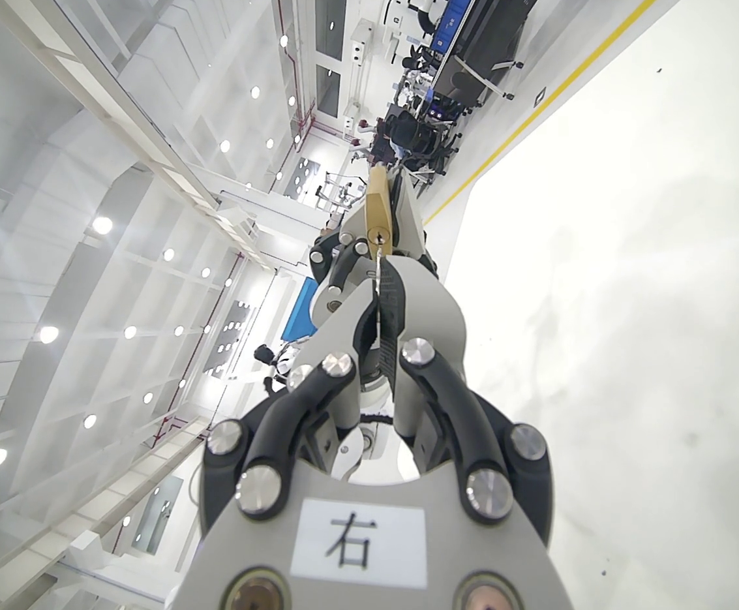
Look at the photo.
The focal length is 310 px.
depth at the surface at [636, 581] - 17.7 centimeters
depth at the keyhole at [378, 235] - 15.3 centimeters
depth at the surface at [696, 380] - 17.7 centimeters
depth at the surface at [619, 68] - 29.7 centimeters
